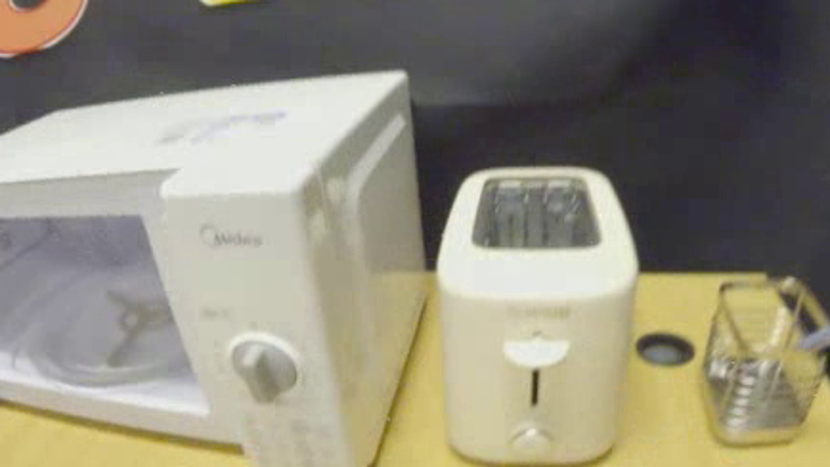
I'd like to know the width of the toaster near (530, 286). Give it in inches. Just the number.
4.7
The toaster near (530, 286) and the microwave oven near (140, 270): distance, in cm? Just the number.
48.1
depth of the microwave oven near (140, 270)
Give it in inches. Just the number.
26.2
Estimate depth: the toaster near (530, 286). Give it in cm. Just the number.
35.5
